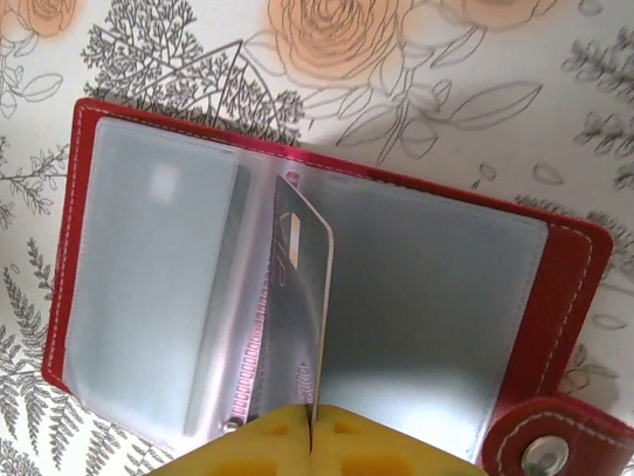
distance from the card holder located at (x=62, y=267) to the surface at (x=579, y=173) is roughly 16 cm
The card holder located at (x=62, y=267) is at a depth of 16 cm.
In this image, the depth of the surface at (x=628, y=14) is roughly 10 cm.
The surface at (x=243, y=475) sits 7 cm from the camera.
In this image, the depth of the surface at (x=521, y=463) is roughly 10 cm.
